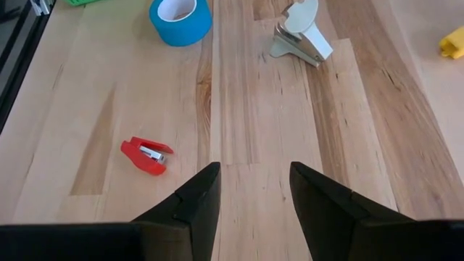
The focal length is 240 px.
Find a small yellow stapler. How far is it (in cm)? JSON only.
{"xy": [452, 43], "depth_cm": 18.6}
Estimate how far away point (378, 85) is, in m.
0.195
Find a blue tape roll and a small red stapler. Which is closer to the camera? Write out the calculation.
Blue tape roll: pixel (183, 31), depth: about 23.5 cm
Small red stapler: pixel (142, 149), depth: about 19.1 cm
Comparison: 19.1 < 23.5
Closer to the camera: small red stapler
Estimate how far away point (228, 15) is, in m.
0.257
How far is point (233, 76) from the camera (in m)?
0.223
